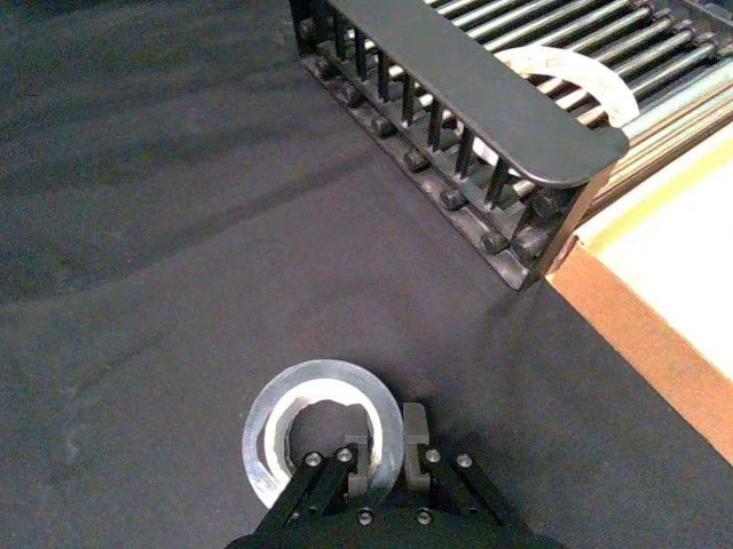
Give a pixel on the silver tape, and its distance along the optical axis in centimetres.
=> 324,443, 18.6 centimetres
